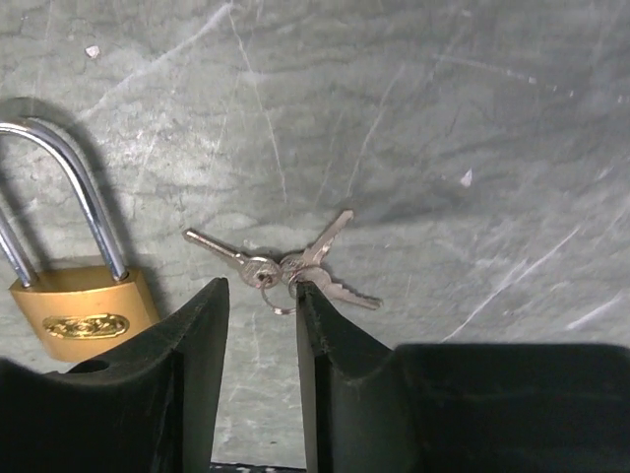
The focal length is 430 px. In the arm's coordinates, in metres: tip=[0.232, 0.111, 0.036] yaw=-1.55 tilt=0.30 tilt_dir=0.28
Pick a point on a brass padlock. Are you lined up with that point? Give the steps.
Brass padlock: at (81, 310)
Spot straight below the gripper: (271, 240)
Offset right in the picture ≈ -0.080 m
Offset up in the picture ≈ -0.029 m
Picture right, in the arm's axes = (cos(yaw), sin(yaw)) = (cos(-1.55), sin(-1.55)) = (0.021, -1.000)
Picture up, in the arm's axes = (-sin(yaw), cos(yaw)) = (1.000, 0.021)
Move = offset right × picture right + offset up × picture up = -0.080 × (0.021, -1.000) + (-0.029) × (1.000, 0.021) = (-0.031, 0.079) m
Target = tip + move = (0.232, 0.111) + (-0.031, 0.079) = (0.201, 0.190) m
Distance to move = √((-0.031)² + 0.079²) = 0.085 m
Lined up (within 0.02 m)? 0.085 ≥ 0.02, so no
